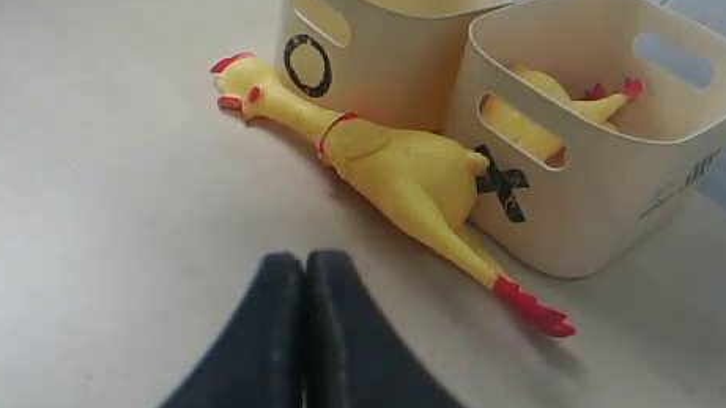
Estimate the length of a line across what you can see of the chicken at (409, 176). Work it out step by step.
True size ≈ 7.2 cm
Endpoints: (384, 212), (438, 135)
Size in pixels = √((438 - 384)² + (212 - 135)²) = 94 px
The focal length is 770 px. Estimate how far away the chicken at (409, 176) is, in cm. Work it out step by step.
Depth = focal length × true size / size in pixels = 770 × 7.2 / 94 = 59.0 cm
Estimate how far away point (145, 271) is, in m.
0.52
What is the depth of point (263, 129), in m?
0.68
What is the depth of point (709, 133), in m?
0.54
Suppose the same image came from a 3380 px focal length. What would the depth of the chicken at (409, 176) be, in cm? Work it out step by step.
Depth = focal length × true size / size in pixels = 3380 × 7.2 / 94 = 258.9 cm
